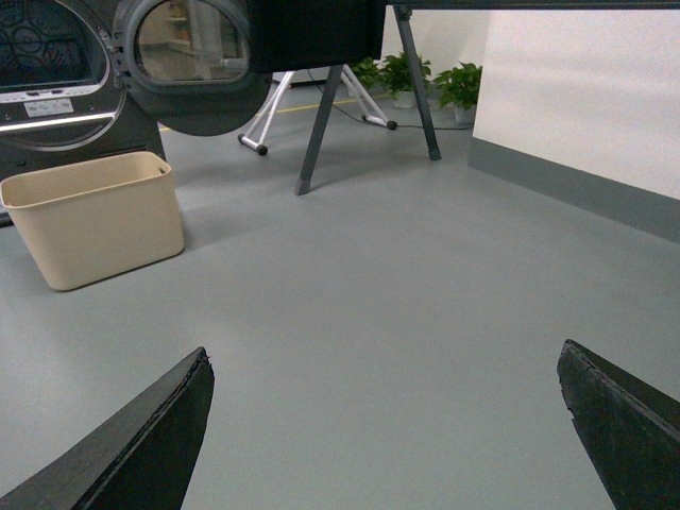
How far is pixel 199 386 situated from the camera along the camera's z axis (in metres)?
0.09

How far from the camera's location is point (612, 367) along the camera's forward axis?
0.09 m

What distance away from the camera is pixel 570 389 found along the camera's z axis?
96mm

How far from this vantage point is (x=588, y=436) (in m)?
0.09

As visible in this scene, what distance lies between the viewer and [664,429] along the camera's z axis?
0.07 meters

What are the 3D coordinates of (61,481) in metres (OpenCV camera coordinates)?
(-0.042, 0.033, 0.062)

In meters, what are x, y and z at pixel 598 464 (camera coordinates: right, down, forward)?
(0.054, 0.042, 0.087)

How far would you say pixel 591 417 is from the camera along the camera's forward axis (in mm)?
88

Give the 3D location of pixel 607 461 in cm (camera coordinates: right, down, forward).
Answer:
(5.4, 4.1, 8.4)

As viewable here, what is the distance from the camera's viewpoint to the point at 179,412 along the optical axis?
0.271 feet

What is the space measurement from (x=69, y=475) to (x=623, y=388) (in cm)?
9.7

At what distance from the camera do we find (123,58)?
1.25m

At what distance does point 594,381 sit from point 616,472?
1.7 centimetres

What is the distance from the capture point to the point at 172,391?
0.08 m
